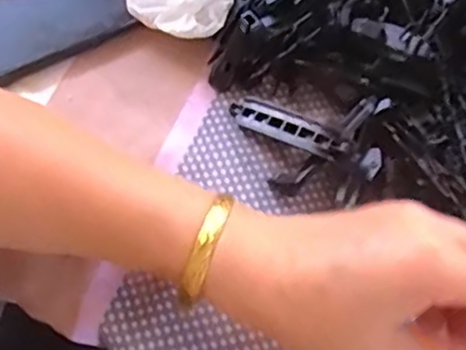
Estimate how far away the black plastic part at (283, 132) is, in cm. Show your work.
Edge pixels: (230, 105), (350, 152)
Physical span ~ 7.2 cm
Span in the image = sqrt((350 - 230)**2 + (152 - 105)**2) = 129 px
Focal length ~ 620 px
Distance from the camera = focal length * physical span / span in the image = 620 * 7.2 / 129 = 34.6 cm
